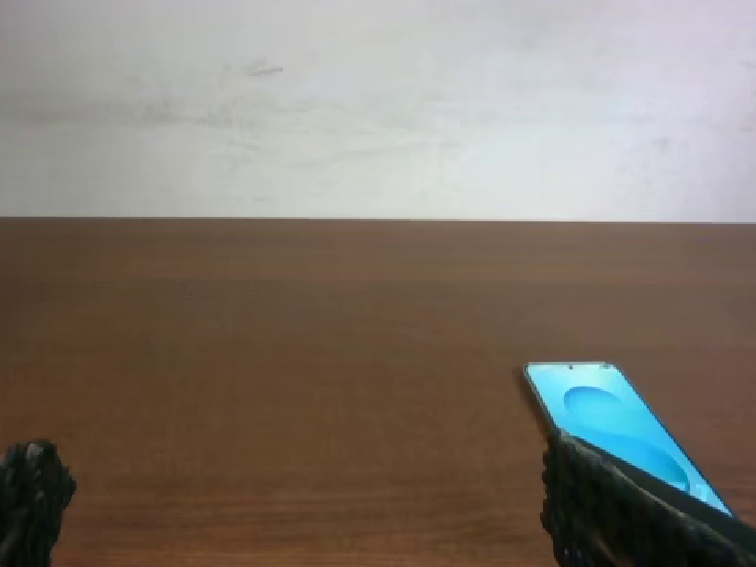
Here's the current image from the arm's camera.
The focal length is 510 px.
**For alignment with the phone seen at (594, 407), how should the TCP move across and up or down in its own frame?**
Right: 0.189 meters, down: 0.150 meters.

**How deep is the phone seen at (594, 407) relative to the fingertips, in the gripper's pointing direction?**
0.197 meters.

